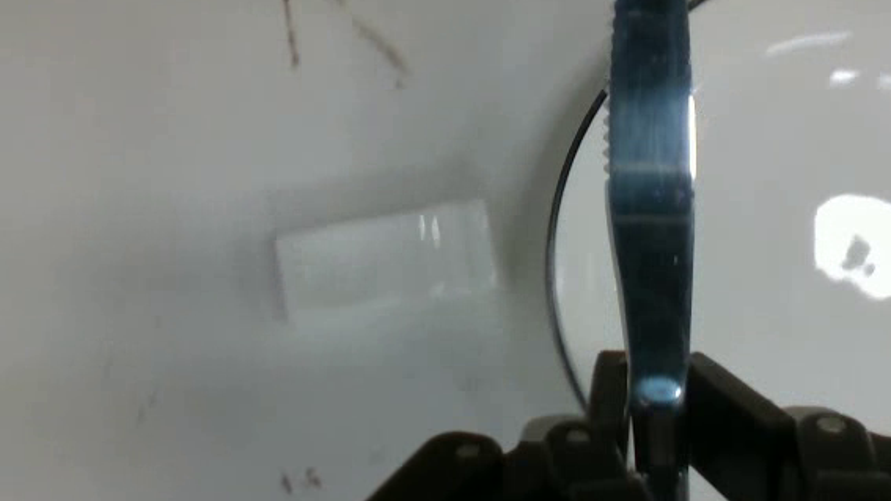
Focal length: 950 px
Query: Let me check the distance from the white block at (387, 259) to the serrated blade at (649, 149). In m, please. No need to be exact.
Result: Estimated: 0.18 m.
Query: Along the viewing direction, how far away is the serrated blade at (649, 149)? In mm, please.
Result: It's about 140 mm away.
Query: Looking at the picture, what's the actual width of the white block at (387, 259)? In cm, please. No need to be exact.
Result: Looks like 3 cm.
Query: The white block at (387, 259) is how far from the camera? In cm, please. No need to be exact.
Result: Around 30 cm.
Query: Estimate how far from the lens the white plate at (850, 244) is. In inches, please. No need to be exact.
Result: Somewhere near 12 in.
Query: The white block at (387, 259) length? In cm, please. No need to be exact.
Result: It measures roughly 7 cm.
